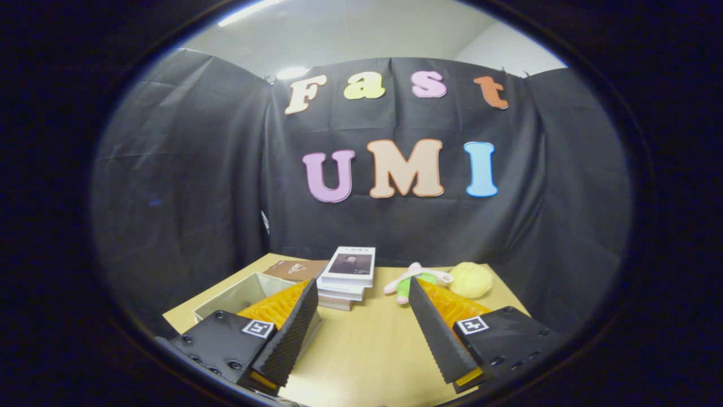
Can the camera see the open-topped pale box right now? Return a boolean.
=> true
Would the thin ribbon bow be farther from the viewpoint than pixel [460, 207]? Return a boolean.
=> not in this picture
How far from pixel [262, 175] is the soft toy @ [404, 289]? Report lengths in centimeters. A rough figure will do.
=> about 107 cm
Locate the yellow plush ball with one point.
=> [470, 280]
